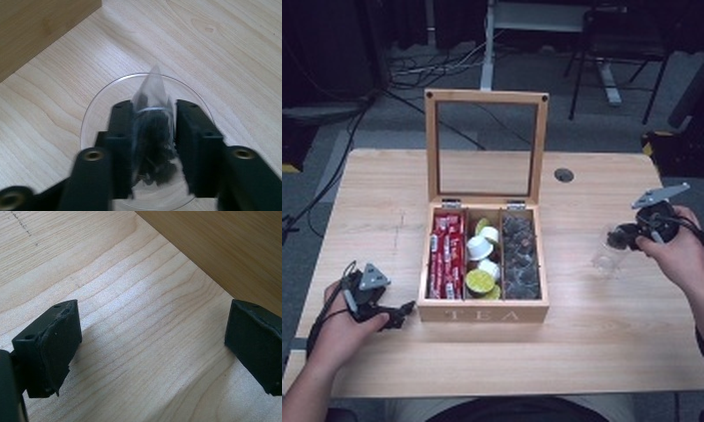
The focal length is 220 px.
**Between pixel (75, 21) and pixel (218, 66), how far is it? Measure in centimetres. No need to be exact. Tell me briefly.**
Straight line: 16 centimeters.

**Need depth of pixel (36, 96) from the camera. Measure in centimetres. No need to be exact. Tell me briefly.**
21 centimeters from the camera.

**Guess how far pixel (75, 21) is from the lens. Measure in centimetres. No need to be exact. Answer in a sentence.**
That's 23 centimeters.

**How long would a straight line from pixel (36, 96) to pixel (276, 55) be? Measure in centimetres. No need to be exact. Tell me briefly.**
Roughly 26 centimeters in a straight line.

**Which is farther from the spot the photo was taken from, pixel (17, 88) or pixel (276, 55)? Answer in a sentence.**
Pixel (276, 55) is farther.

